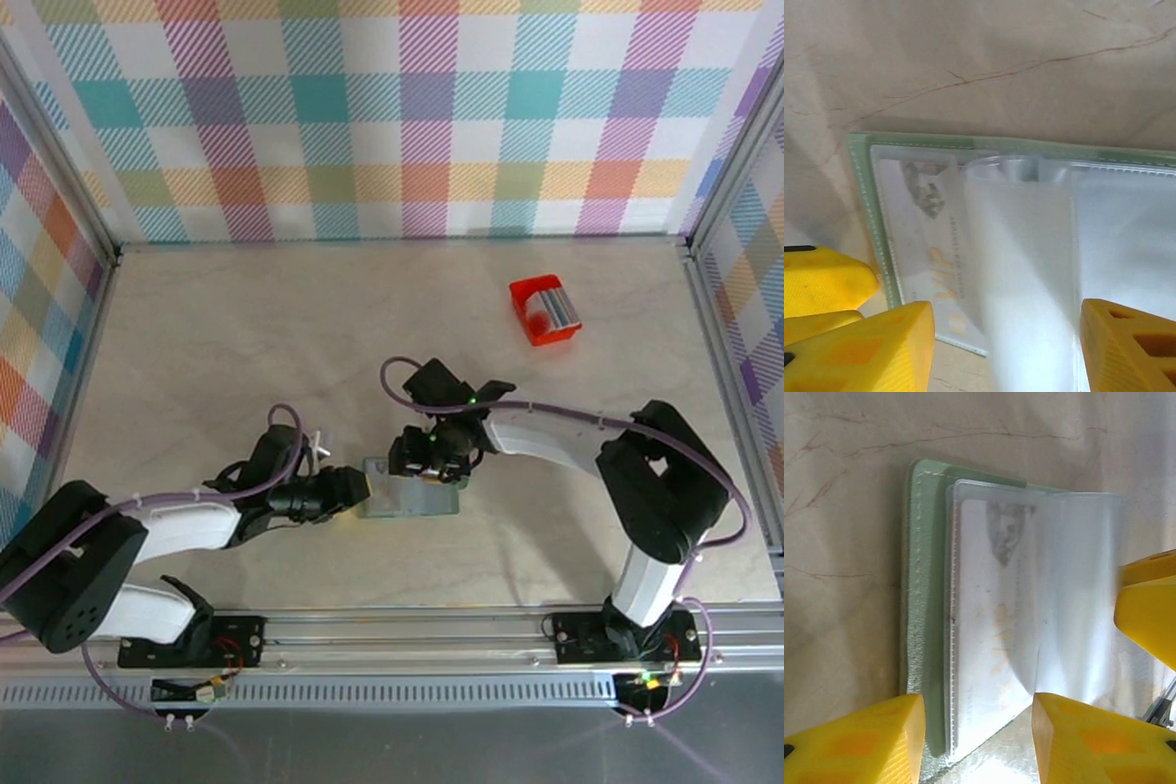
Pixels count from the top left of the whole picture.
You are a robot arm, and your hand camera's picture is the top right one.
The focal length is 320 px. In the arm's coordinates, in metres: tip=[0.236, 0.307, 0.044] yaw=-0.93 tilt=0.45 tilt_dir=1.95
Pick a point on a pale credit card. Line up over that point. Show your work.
Pale credit card: at (927, 245)
Where the gripper would land: (1028, 284)
Offset right in the image ≈ -0.048 m
Offset up in the image ≈ 0.001 m
Image right, in the arm's axes = (cos(yaw), sin(yaw)) = (cos(-0.93), sin(-0.93)) = (0.598, -0.802)
Image up, in the arm's axes = (-sin(yaw), cos(yaw)) = (0.802, 0.598)
Move = offset right · image right + offset up · image up = -0.048 · (0.598, -0.802) + 0.001 · (0.802, 0.598) = (-0.028, 0.039) m
Target = tip + move = (0.236, 0.307) + (-0.028, 0.039) = (0.208, 0.346) m
Length of the move = √((-0.028)² + 0.039²) = 0.048 m
Lined up already (within 0.02 m)? 0.048 ≥ 0.02, so no
